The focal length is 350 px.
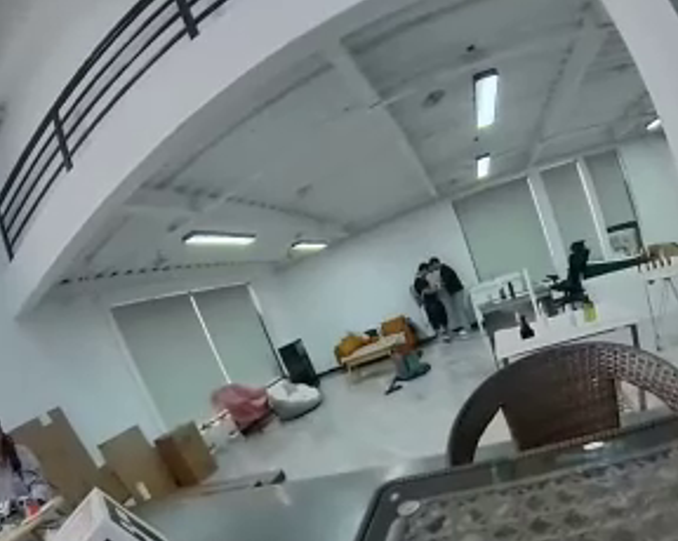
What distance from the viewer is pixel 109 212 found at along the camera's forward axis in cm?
256.1

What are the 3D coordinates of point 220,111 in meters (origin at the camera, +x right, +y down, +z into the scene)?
(-0.690, -0.968, 2.168)

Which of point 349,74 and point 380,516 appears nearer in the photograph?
point 380,516

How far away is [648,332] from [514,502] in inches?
148.41

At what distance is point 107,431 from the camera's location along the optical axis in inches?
129.66

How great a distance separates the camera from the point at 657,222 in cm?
483.3

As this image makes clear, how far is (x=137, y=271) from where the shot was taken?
4.505 meters

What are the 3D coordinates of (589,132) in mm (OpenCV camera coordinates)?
(3554, -2281, 4820)

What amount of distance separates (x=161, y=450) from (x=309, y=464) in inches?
78.42

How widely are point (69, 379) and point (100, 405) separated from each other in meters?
0.443

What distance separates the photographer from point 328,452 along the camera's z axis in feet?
10.002

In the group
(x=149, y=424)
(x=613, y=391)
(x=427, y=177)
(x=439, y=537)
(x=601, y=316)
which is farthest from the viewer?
(x=427, y=177)

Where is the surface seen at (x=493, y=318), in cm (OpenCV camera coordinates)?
(161.6, 43.8, 357.4)

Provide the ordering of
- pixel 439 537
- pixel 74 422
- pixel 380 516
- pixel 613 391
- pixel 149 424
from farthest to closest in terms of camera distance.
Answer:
pixel 149 424 → pixel 74 422 → pixel 613 391 → pixel 380 516 → pixel 439 537

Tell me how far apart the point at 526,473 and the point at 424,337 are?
6040 mm

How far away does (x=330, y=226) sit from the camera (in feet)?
19.721

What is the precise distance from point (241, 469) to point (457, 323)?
4355mm

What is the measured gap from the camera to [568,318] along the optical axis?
1.530 meters

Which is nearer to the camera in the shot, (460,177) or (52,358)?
(52,358)

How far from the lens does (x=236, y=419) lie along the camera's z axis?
15.830 feet

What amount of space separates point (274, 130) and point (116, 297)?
2933 mm

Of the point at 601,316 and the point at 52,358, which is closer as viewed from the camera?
the point at 601,316

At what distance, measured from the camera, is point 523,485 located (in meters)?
0.340
